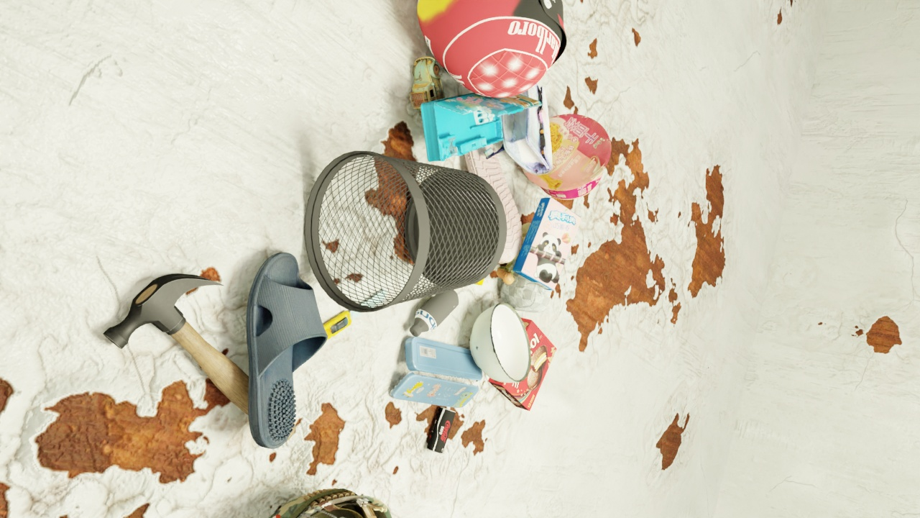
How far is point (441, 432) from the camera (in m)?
1.206
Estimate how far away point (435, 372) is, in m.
1.170
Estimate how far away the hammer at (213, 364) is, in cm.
86.9
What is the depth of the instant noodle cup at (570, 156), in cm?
132.3
